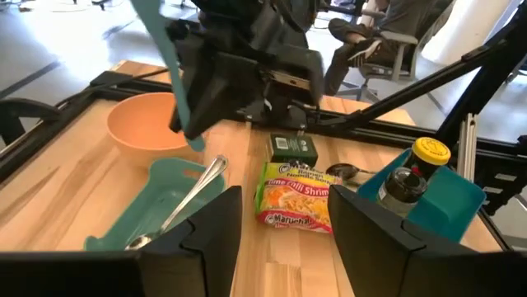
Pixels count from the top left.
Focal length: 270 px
Prompt: would 400 millimetres of forward travel leave the gripper short of the shrimp ramen packet at [296, 196]
True or false?
Response: false

Prompt: How far forward is the green box at [293, 146], measured from the fingertips along where the gripper points in millimetres?
Response: 347 millimetres or so.

Prompt: In the approach direction, what's the distance between the fingertips and the orange bowl at [152, 124] in millimetres?
Response: Approx. 335 millimetres.

Prompt: Can you tell which is nearer the fingertips, the metal spoon at [216, 168] or the teal dish at [157, 210]?
Response: I'd say the metal spoon.

